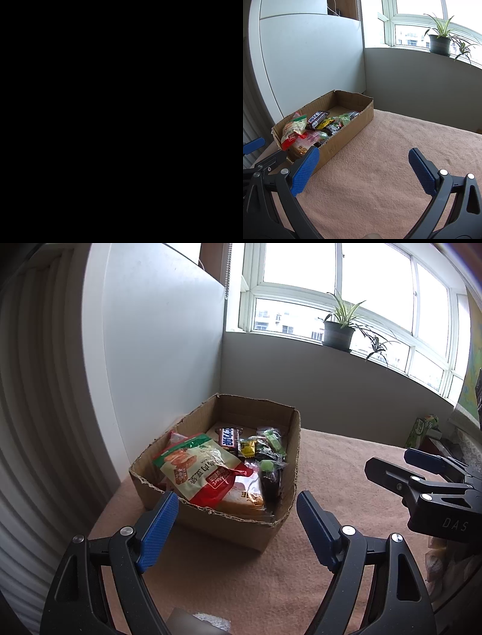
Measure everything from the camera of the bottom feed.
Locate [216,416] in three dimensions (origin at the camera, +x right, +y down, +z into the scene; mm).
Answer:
(-43, -55, 372)

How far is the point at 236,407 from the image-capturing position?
1.198 feet

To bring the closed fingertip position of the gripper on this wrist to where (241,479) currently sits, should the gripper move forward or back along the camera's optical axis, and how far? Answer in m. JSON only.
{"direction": "forward", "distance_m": 0.055}

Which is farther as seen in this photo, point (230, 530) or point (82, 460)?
point (82, 460)

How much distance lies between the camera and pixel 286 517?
14.6 centimetres

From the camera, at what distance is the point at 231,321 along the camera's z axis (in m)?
0.704

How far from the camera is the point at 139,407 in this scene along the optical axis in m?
0.265

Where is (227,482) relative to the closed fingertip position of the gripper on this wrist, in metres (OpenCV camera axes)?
(-0.009, 0.002, 0.044)

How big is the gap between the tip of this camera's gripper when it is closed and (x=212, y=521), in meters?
0.043

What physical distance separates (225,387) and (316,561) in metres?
0.750

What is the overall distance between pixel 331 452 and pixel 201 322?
47.4cm

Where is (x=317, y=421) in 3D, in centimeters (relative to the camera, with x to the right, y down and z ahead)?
(37.2, -10.0, 80.7)

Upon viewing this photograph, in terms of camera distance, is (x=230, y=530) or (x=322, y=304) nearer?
(x=230, y=530)

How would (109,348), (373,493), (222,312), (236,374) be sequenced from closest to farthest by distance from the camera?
(109,348) → (373,493) → (222,312) → (236,374)

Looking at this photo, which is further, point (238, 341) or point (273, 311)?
point (273, 311)

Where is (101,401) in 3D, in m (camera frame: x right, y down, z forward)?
(-0.162, -0.050, 0.172)

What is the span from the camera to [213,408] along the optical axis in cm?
35.3

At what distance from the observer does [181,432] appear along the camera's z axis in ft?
0.865

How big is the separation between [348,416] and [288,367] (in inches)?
14.50

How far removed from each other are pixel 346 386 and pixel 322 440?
512 millimetres

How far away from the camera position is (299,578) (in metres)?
0.142

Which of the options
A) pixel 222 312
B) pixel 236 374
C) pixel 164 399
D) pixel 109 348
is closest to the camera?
pixel 109 348

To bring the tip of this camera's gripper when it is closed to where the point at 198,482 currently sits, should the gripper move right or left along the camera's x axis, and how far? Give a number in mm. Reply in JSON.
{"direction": "left", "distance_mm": 37}

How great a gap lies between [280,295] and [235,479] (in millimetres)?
1476

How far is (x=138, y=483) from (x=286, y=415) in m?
0.277

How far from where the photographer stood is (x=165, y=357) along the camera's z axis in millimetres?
313

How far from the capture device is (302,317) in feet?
3.782
